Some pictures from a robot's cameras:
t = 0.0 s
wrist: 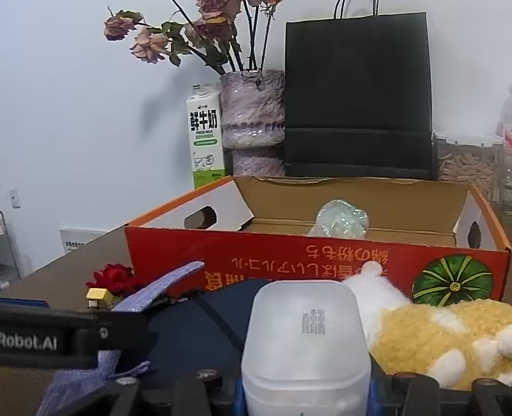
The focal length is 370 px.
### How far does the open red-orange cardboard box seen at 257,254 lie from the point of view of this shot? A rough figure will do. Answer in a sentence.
The depth is 281 mm.

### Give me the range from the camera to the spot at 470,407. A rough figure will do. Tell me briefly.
Looks like 73 mm.

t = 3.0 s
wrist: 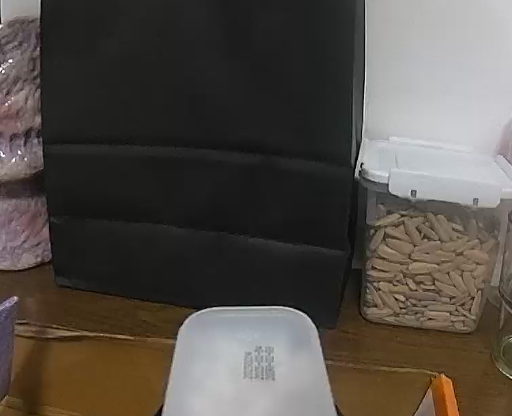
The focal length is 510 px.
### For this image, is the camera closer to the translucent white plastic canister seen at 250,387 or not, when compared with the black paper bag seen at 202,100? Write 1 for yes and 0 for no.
1

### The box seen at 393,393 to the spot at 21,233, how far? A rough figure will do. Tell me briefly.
Roughly 379 mm.

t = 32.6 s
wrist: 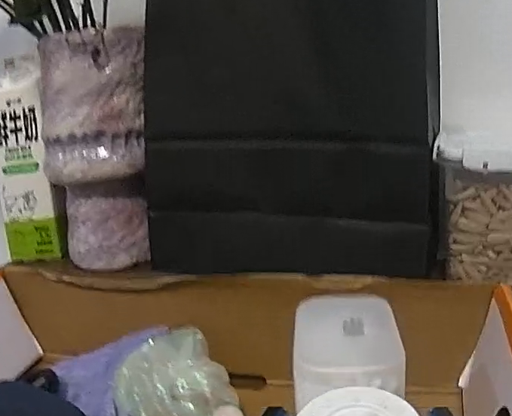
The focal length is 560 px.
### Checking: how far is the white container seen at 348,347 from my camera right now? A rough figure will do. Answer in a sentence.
The white container seen at 348,347 sits about 205 mm away.

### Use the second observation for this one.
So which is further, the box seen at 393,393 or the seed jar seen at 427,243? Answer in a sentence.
My answer is the seed jar.

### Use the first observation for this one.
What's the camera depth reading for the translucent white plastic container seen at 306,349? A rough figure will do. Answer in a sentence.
The depth is 101 mm.

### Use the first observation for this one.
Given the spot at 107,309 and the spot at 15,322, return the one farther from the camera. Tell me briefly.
The spot at 107,309, by depth.

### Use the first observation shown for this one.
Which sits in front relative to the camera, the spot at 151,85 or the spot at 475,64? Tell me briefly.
Going with the spot at 475,64.

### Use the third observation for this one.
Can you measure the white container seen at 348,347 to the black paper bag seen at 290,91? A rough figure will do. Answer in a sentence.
I get 283 mm.

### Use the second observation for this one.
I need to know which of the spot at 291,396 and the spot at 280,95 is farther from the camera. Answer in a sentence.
I'd go with the spot at 280,95.

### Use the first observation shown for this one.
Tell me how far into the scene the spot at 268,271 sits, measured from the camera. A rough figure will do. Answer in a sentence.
It's about 283 mm away.

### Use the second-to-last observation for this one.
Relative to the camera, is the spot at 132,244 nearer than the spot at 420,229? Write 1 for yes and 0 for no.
0

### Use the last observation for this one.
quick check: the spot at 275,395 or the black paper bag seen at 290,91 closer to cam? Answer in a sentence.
The spot at 275,395 is closer to the camera.

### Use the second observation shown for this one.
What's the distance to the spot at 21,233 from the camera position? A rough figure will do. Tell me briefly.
Maybe 454 mm.

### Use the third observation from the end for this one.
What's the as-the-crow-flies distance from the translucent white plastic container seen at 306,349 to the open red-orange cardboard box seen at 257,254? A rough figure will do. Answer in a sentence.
My estimate is 181 mm.

